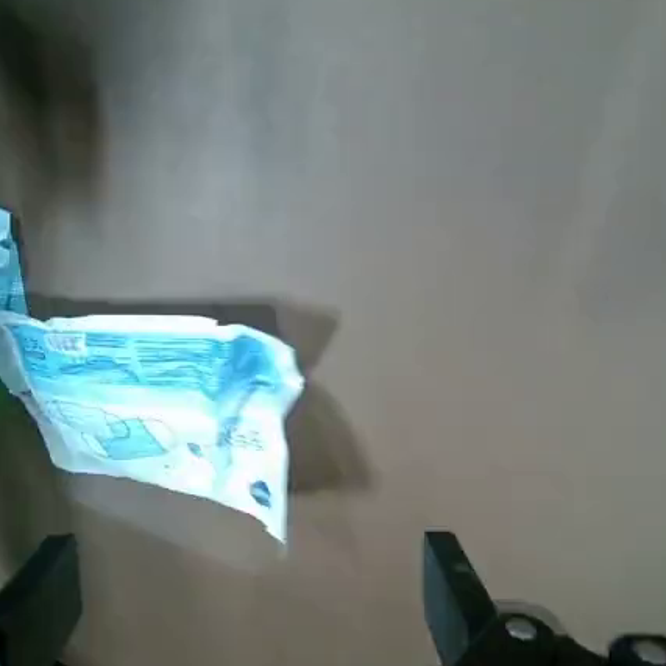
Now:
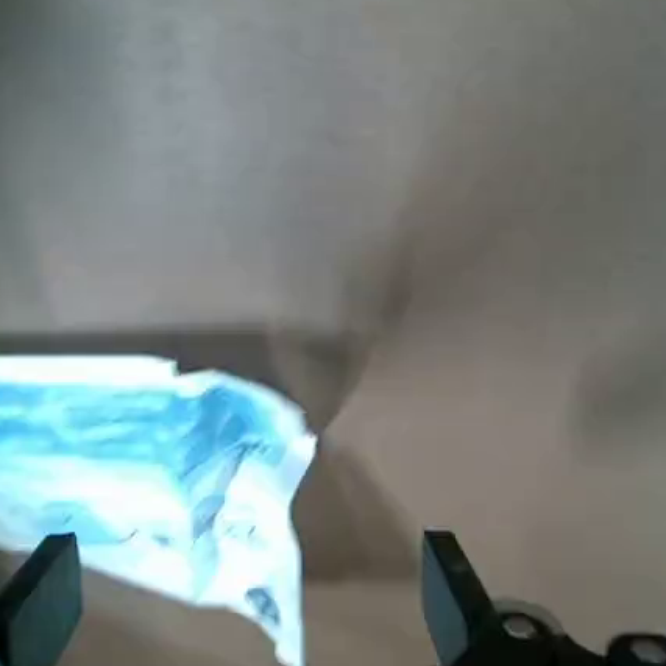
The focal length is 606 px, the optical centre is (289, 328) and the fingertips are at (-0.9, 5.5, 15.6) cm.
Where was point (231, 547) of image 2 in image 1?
[242, 451]
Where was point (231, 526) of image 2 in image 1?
[242, 437]
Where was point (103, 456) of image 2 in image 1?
[160, 384]
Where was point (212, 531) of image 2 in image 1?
[230, 440]
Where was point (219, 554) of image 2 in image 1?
[233, 458]
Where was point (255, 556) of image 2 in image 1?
[257, 456]
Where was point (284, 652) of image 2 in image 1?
[272, 530]
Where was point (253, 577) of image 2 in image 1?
[256, 473]
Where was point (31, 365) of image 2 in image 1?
[118, 319]
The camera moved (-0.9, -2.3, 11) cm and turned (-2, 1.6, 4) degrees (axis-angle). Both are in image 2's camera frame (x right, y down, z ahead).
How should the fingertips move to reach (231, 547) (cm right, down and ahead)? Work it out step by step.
Same point in image 1: (242, 451)
Lens distortion: small
With the camera's turn undone = (242, 451) rotated by (2, -1.6, -4) degrees = (233, 433)
Parallax in y = 433 − 547 = -114 px
Pixels from centre = 433 − 328 = 105 px
Depth = (focal length × move down − pixels from centre × move ahead) ÷ parallax = (606 × (-2.3) − 105 × 11) ÷ (-114) = (-1393.8 − 1155) ÷ (-114) = -2548.8 ÷ (-114) = 22.4 cm
Right of the camera = (x − centre x) × depth ÷ focal length = (231 − 289) × 22.4 ÷ 606 = -2.1 cm
Down from the camera = (y − centre y) × depth ÷ focal length = (547 − 328) × 22.4 ÷ 606 = 8.1 cm
From the fingertips = (right, down, depth) − fingertips = (-2.1, 8.1, 22.4) − (-0.9, 5.5, 15.6) = (-1.2, 2.6, 6.8) cm
Is that point where the fingertips would close? no
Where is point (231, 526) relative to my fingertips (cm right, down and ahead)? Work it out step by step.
Same point in image 1: (242, 437)
Lens distortion: small
With the camera's turn undone = (242, 437) rotated by (2, -1.6, -4) degrees = (232, 419)
Parallax in y = 419 − 526 = -107 px
Pixels from centre = 419 − 328 = 91 px
Depth = (focal length × move down − pixels from centre × move ahead) ÷ parallax = (606 × (-2.3) − 91 × 11) ÷ (-107) = (-1393.8 − 1001) ÷ (-107) = -2394.8 ÷ (-107) = 22.4 cm
Right of the camera = (x − centre x) × depth ÷ focal length = (231 − 289) × 22.4 ÷ 606 = -2.1 cm
Down from the camera = (y − centre y) × depth ÷ focal length = (526 − 328) × 22.4 ÷ 606 = 7.3 cm
From the fingertips = (right, down, depth) − fingertips = (-2.1, 7.3, 22.4) − (-0.9, 5.5, 15.6) = (-1.2, 1.8, 6.8) cm
Is that point where the fingertips would close? no
